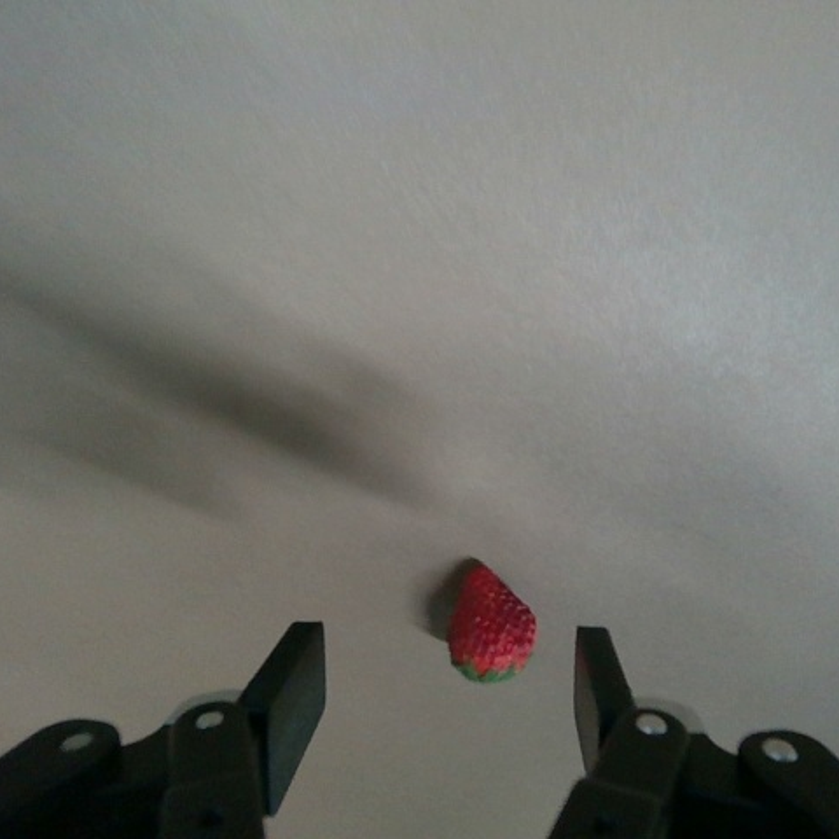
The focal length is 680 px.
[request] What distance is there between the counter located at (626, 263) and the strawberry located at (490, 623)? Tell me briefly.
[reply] Somewhere around 12.2 cm.
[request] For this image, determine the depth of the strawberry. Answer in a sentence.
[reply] It's roughly 21.8 cm from the lens.
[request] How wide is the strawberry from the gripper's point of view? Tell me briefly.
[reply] 3.0 cm or so.
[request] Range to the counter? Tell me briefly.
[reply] Maybe 21.1 cm.
